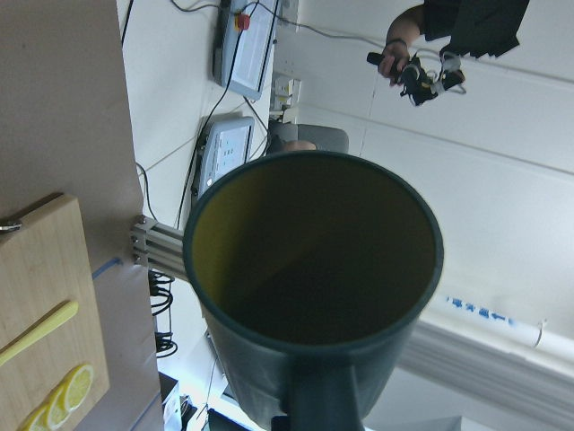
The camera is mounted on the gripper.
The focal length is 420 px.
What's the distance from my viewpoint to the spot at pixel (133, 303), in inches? 24.6 inches
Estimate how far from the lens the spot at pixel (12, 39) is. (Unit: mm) 331 millimetres
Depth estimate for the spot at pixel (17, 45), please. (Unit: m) 0.337 metres
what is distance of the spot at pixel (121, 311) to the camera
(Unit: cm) 59.9 centimetres
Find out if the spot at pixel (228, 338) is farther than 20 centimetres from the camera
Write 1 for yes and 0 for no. 0
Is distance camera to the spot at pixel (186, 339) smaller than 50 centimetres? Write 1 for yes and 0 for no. 0
